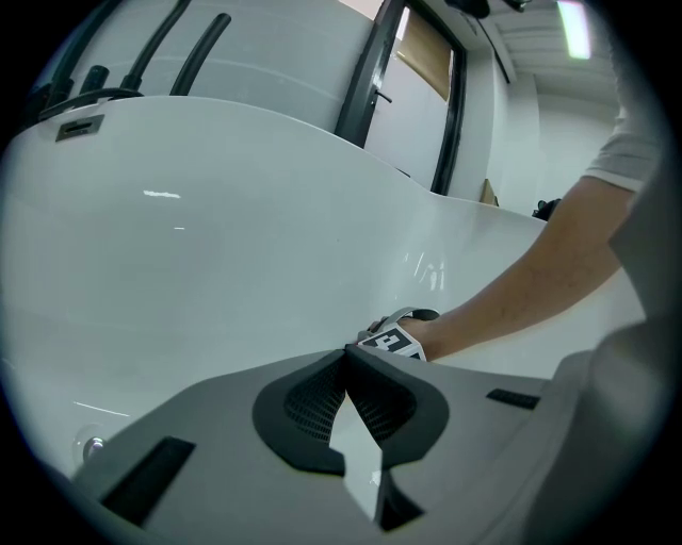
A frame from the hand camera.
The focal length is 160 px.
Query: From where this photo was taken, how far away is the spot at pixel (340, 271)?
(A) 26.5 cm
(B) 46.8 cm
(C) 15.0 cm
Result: A
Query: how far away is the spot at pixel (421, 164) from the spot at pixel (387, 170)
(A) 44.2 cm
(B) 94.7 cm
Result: B
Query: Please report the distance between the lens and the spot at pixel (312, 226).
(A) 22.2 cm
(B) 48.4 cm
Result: A
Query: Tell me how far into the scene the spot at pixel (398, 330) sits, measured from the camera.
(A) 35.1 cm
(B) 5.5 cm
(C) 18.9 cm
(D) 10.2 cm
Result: C
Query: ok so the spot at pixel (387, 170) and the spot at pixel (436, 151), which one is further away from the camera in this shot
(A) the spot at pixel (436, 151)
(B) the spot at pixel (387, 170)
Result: A
